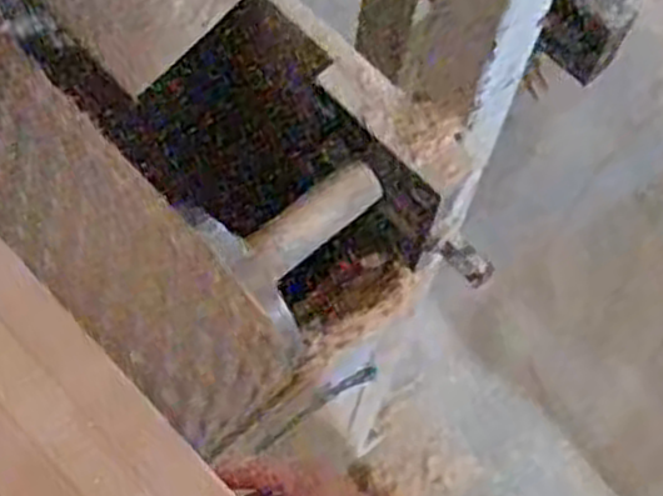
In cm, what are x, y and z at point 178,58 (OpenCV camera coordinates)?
(-10.8, -13.2, 68.9)

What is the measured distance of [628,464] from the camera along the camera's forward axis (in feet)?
5.035

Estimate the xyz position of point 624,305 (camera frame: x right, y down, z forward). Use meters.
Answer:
(0.475, 0.095, 1.592)

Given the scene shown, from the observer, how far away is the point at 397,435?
4.822 ft

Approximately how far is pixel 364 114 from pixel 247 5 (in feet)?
0.390

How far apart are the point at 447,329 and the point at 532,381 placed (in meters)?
0.172

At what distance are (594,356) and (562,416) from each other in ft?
0.369

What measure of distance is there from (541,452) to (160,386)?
1035 millimetres

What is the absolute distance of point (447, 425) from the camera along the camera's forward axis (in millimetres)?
1493

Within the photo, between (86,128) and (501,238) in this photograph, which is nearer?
(86,128)

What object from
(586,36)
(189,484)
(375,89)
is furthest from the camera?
(586,36)

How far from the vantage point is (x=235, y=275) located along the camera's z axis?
0.591 metres

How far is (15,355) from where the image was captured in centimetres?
52.6

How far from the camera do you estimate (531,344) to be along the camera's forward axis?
1589mm

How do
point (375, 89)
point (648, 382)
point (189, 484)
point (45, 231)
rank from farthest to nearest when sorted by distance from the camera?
point (648, 382) > point (375, 89) > point (45, 231) > point (189, 484)

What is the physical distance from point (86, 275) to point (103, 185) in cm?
6.1

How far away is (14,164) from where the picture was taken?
1.967 feet

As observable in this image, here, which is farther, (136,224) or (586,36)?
(586,36)

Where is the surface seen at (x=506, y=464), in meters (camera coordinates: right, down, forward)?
(0.268, 0.334, 1.482)

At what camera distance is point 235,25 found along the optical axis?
69.1 centimetres

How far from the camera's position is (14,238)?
1.886 ft

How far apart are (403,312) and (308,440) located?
0.853ft
